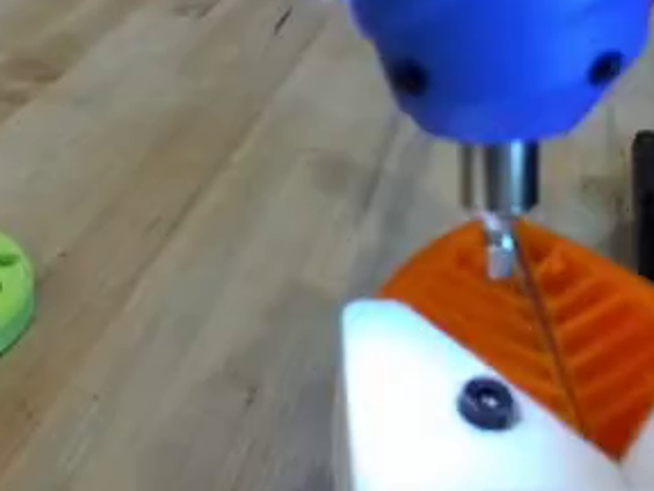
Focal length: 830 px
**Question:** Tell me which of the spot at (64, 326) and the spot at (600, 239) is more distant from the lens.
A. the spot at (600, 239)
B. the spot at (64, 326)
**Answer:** A

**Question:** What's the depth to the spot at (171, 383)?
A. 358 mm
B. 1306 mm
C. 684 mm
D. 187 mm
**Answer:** A

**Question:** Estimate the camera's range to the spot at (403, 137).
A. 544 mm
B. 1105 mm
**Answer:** A

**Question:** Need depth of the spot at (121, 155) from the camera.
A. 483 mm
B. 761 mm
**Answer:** A

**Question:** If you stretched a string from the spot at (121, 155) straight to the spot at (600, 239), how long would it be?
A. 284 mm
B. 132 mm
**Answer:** A

